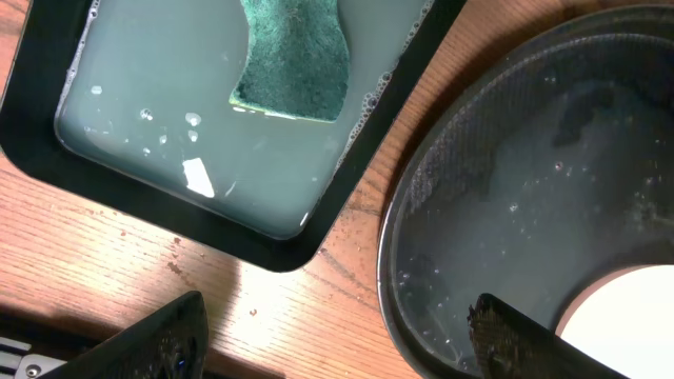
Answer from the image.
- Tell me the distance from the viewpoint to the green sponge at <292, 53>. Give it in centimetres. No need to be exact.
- About 18 cm.
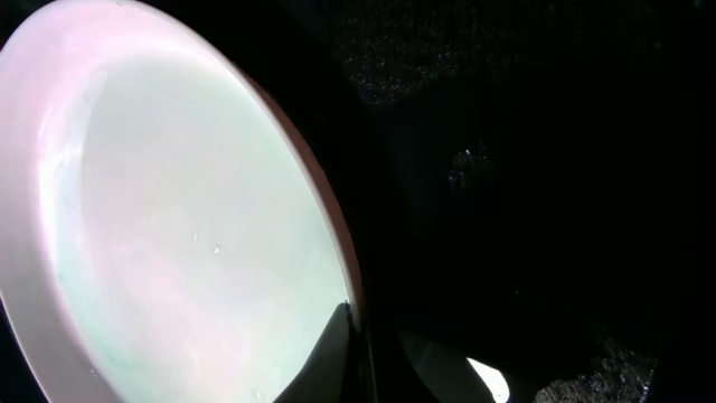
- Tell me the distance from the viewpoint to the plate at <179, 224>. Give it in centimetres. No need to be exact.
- About 13 cm.
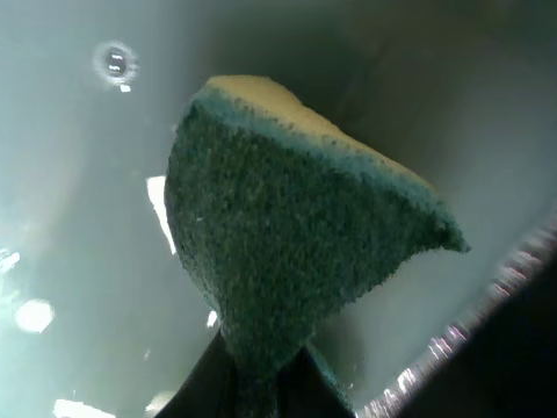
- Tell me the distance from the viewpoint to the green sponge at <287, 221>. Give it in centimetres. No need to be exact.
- About 7 cm.
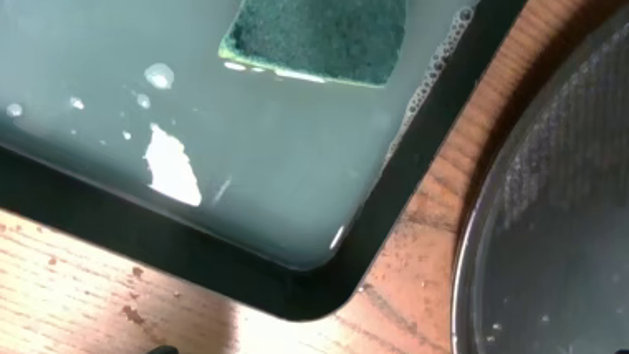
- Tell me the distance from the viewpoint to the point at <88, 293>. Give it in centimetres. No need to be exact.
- About 27 cm.
